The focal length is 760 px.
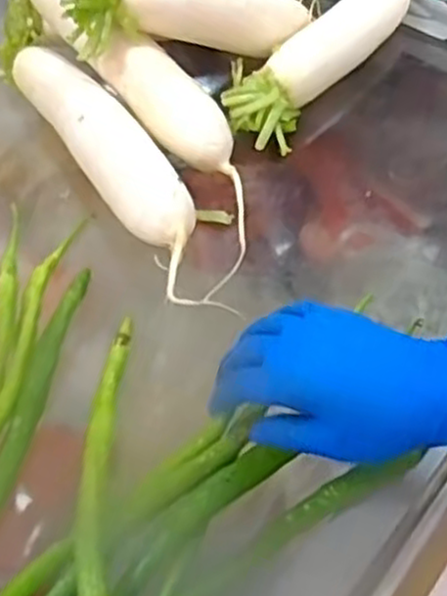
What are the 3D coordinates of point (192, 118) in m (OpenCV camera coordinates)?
(-0.026, -0.146, 0.609)

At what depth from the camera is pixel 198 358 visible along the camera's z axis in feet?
2.087

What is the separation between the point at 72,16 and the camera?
22.54 inches

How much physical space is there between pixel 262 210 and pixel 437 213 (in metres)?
0.212

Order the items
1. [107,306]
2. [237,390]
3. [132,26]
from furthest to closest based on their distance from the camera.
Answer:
[107,306] → [132,26] → [237,390]

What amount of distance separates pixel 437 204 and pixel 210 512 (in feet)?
1.736

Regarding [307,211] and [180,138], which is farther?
[307,211]

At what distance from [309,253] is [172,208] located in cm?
28.3

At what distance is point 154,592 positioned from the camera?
1.456 ft

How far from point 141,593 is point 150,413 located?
20.6 cm

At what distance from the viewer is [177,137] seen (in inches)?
23.92

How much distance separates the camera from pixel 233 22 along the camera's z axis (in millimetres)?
635

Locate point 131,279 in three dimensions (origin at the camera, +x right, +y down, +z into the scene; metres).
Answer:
(-0.085, -0.018, 0.706)

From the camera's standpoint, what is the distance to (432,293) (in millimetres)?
776

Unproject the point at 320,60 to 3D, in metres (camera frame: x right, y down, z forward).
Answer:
(0.085, -0.209, 0.651)

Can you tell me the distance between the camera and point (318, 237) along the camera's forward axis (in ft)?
2.693

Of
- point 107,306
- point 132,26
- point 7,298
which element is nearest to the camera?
point 7,298

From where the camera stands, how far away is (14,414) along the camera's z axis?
50.3 centimetres

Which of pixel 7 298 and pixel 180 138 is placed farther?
pixel 180 138

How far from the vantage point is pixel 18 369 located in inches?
20.31

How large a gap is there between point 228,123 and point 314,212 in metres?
0.248

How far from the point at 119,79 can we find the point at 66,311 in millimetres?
202

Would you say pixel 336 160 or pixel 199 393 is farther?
pixel 336 160
